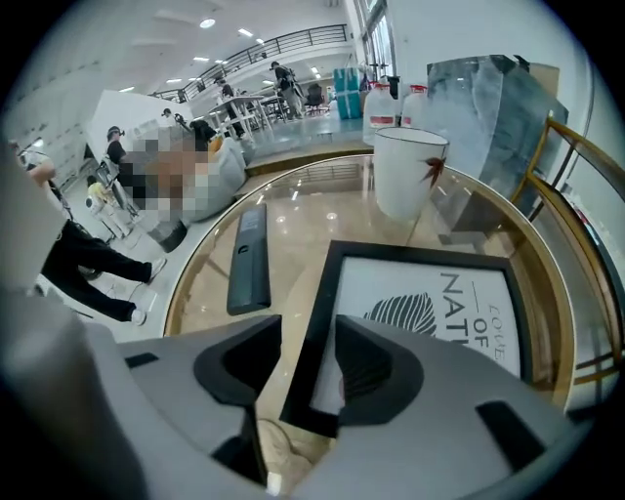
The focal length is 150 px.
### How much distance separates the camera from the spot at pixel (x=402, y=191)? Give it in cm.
Approx. 13.3 centimetres

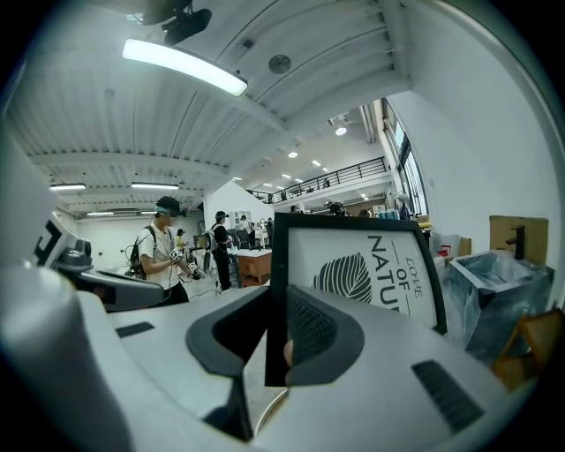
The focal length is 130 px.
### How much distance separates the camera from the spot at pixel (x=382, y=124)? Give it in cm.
Approx. 385.8 centimetres

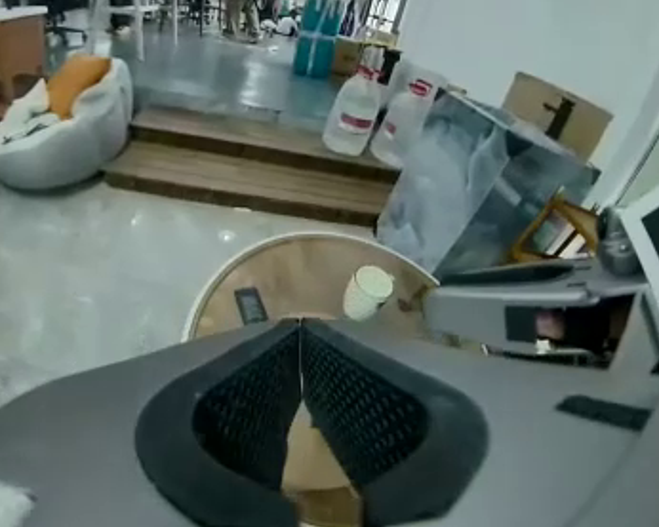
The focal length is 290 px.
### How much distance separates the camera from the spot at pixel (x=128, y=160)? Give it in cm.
Approx. 115.7 centimetres

